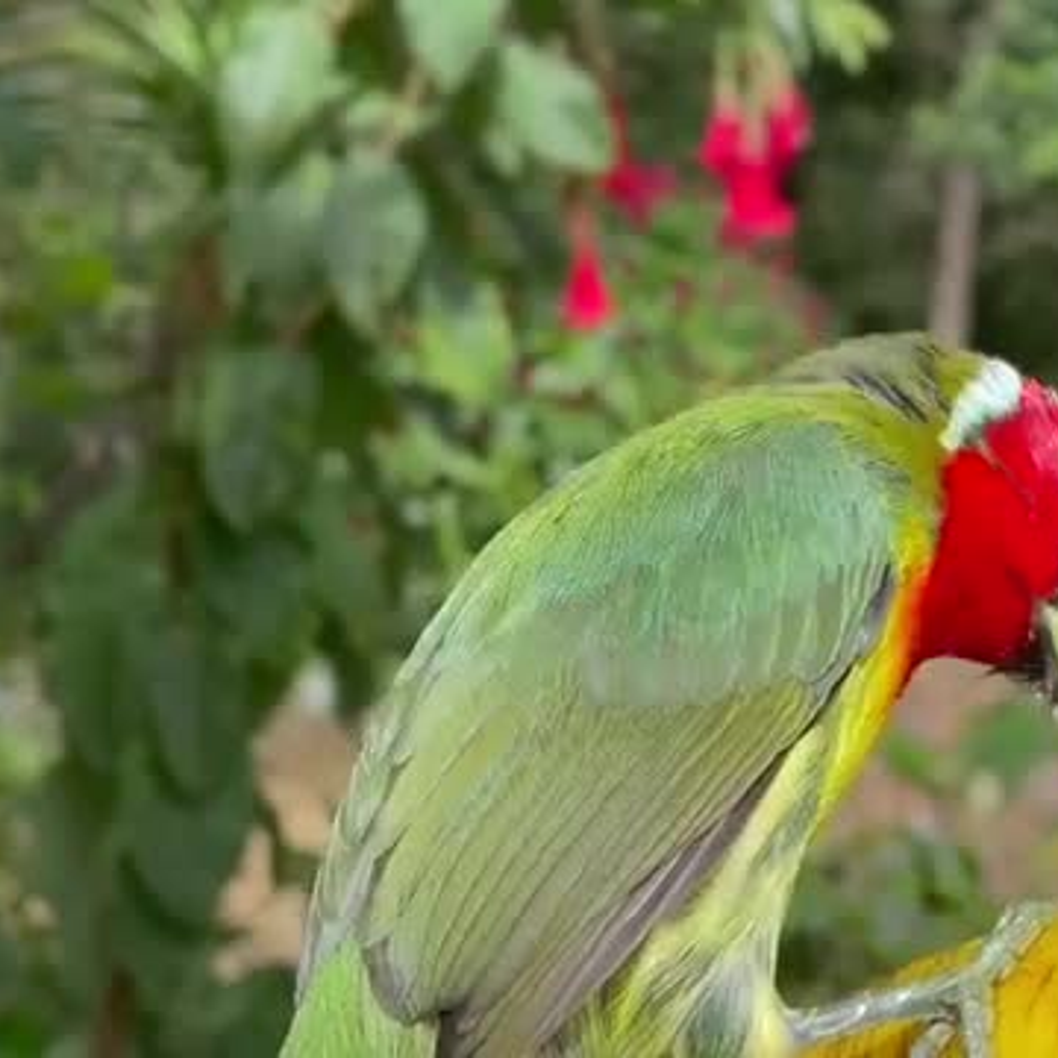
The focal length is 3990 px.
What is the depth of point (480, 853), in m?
0.723
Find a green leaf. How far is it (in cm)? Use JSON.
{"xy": [72, 877], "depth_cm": 110.5}
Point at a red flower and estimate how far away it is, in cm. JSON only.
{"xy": [633, 174], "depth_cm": 131.9}
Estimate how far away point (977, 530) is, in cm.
74.2
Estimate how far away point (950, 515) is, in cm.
75.1
